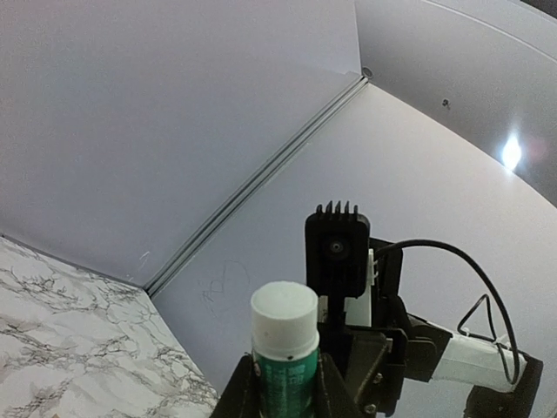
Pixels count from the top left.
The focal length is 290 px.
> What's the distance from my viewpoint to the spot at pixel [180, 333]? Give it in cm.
That's 71.5 cm.
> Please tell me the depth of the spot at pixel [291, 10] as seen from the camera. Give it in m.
0.553 m or so.
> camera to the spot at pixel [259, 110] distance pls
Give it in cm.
Roughly 69.3 cm from the viewpoint.
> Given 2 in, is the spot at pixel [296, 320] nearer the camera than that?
No
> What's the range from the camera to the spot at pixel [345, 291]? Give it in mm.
Roughly 167 mm.
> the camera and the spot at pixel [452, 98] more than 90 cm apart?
Yes
